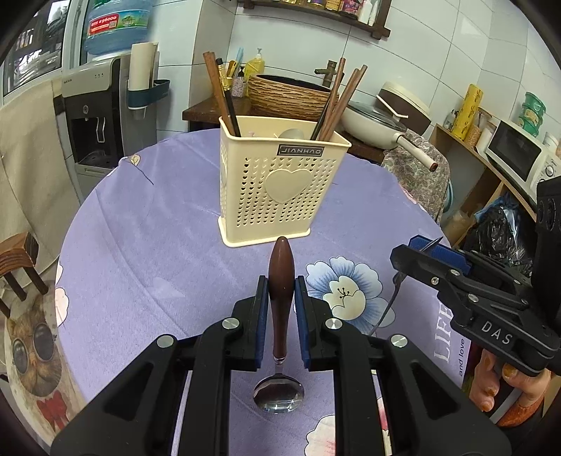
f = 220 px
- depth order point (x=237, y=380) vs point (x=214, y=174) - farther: point (x=214, y=174)
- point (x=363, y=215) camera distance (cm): 39.3
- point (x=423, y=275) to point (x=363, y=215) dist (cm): 29.2
